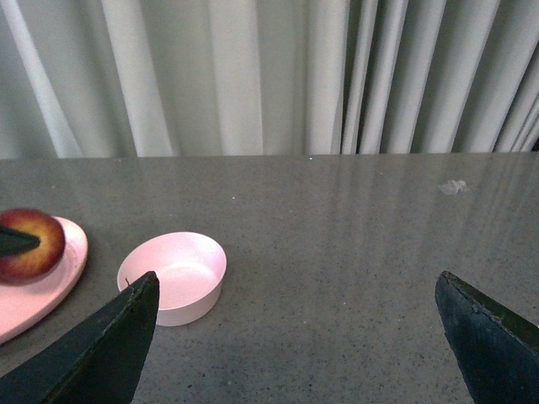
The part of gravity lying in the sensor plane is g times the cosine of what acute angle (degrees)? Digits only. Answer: 32
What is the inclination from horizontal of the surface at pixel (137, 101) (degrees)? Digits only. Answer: 81
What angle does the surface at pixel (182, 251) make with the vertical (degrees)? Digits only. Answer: 18
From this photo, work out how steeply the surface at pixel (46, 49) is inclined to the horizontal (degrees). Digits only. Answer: 85
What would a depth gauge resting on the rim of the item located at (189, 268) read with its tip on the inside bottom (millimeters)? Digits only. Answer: 39
